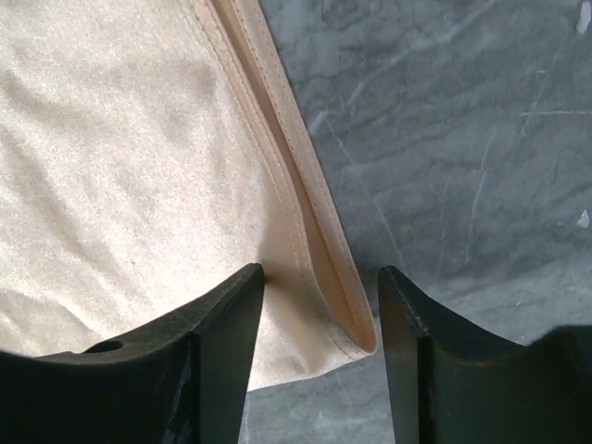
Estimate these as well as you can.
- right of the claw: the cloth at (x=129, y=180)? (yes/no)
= No.
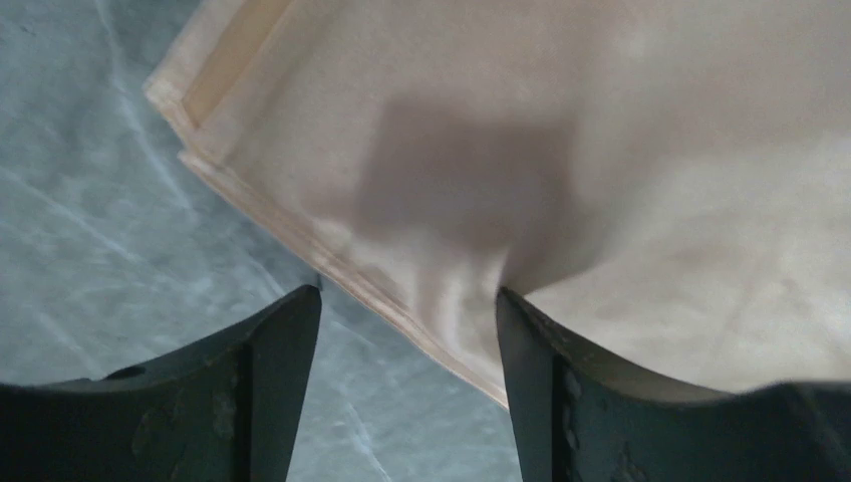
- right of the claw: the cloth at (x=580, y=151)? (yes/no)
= Yes.
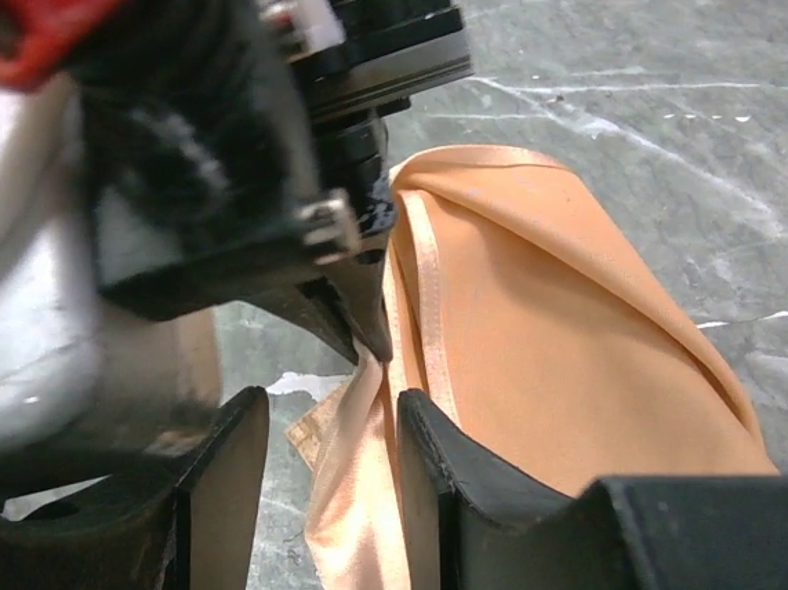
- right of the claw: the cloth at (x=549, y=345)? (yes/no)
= Yes.
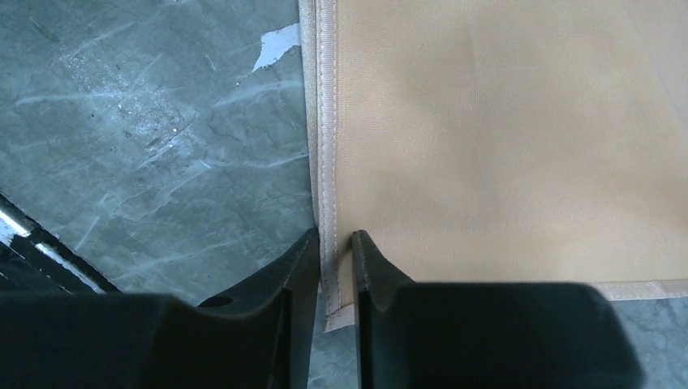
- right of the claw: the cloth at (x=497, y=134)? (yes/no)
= Yes.
